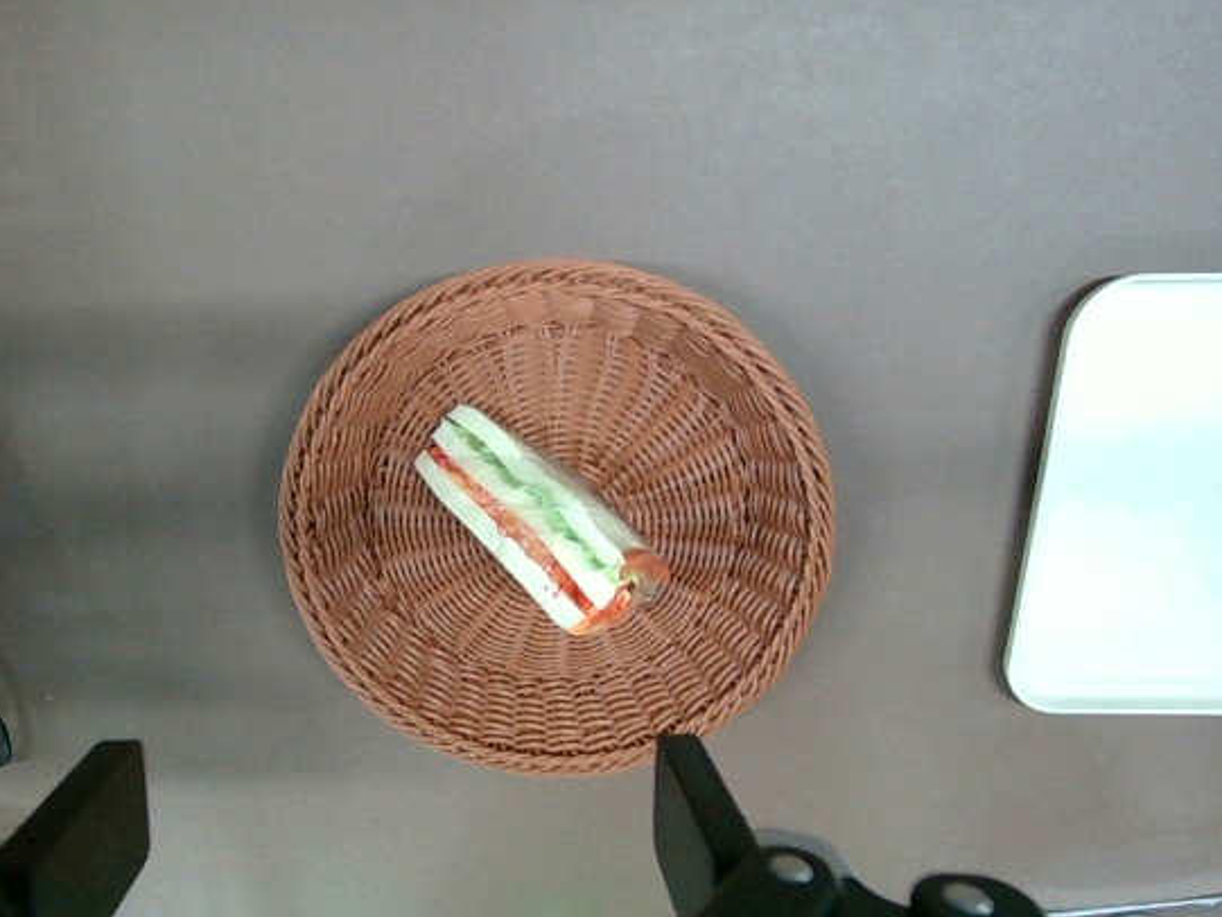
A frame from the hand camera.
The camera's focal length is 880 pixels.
From the image, the width of the sandwich @ x=543, y=520 is estimated at 5.4 cm.
Looking at the tray @ x=1128, y=516 and the sandwich @ x=543, y=520, the camera sits closer to the sandwich.
From where the picture was taken, the basket @ x=371, y=651 is about 50.5 cm away.
